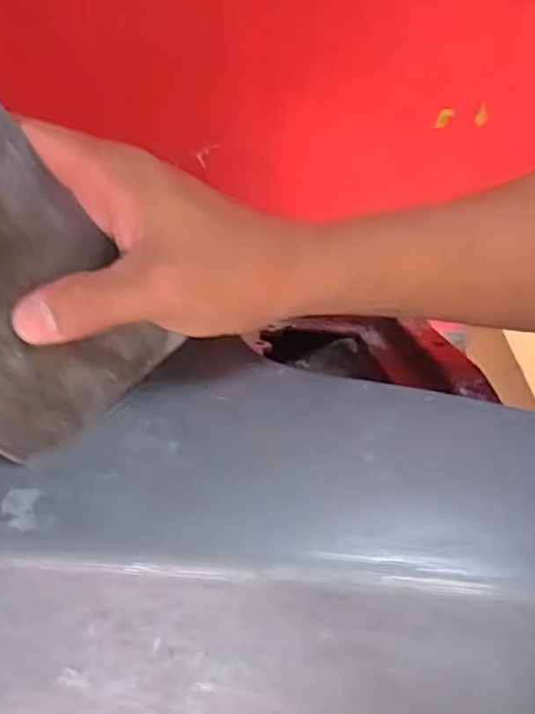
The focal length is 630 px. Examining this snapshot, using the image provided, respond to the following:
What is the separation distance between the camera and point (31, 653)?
9.92 inches

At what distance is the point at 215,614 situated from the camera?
24.5 cm

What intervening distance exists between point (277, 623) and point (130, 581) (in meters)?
0.062

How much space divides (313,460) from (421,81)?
1.034 metres

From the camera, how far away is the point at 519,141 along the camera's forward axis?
124.0 cm

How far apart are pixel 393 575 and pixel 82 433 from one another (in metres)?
0.144

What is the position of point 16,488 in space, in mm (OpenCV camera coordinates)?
(-100, 56, 253)

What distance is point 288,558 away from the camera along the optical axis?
24.1cm

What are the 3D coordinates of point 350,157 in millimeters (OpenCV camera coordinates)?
(163, -357, 1253)

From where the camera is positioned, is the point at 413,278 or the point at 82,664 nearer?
the point at 82,664

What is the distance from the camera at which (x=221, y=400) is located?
29.0cm

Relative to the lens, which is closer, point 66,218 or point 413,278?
point 66,218

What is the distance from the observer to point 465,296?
308 millimetres

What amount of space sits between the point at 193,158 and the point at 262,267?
0.935 meters

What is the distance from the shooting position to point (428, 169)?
1273mm

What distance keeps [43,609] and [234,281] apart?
0.509 feet

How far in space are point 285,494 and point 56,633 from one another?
0.364ft

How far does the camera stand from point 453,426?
0.951 ft

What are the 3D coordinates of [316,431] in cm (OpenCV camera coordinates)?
(2.3, 3.6, 27.8)

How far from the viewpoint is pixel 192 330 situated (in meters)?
0.273
